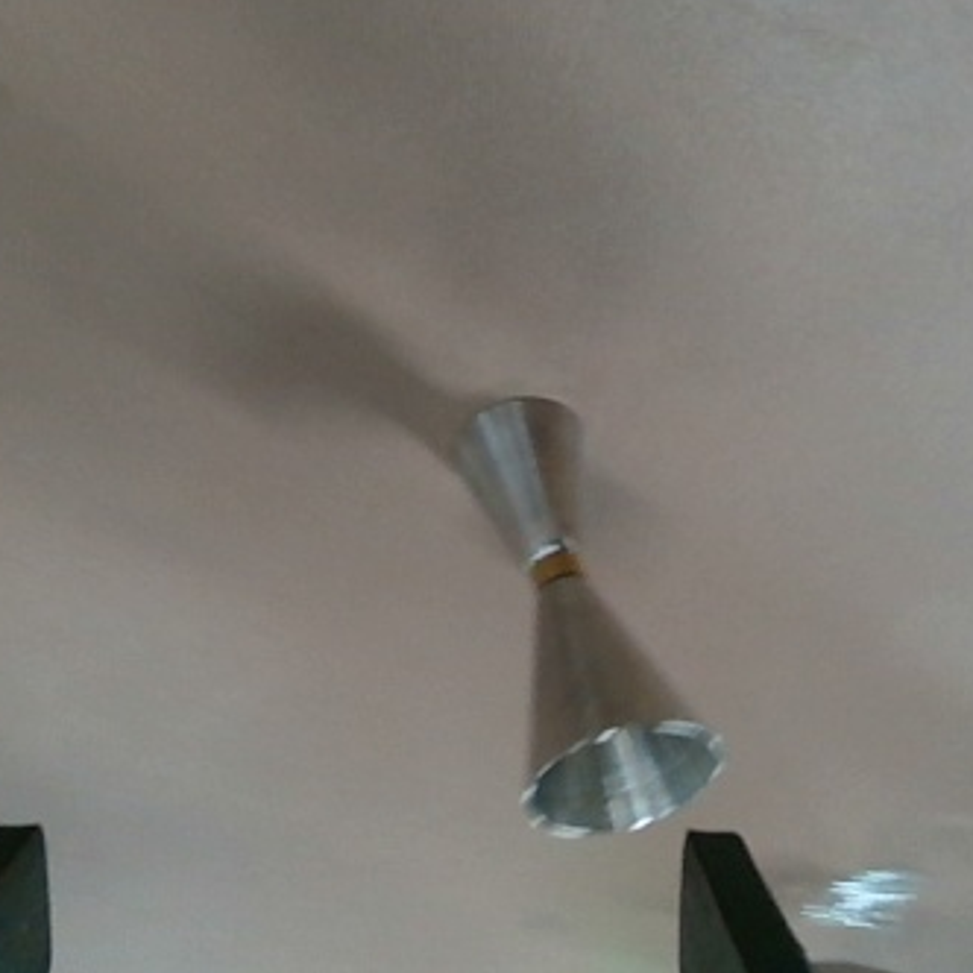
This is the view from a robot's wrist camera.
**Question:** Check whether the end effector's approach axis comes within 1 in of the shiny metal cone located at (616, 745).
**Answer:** no

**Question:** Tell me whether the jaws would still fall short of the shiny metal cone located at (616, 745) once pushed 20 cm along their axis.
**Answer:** no

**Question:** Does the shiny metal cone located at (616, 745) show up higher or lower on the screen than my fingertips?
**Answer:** higher

